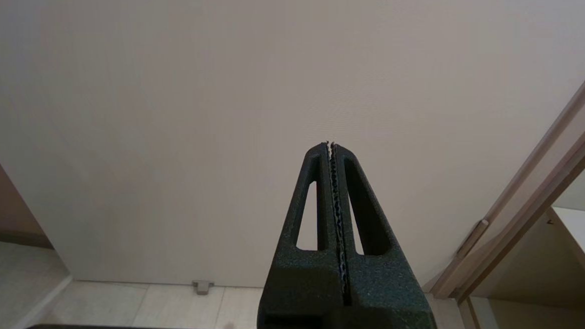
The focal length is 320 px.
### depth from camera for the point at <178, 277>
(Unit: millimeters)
around 832mm

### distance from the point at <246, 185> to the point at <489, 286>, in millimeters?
around 678mm

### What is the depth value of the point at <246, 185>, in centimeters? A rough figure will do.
around 62cm

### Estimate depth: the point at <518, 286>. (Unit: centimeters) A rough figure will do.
around 79cm

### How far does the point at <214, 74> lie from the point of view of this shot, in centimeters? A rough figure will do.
around 47cm

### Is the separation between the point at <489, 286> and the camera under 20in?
nope

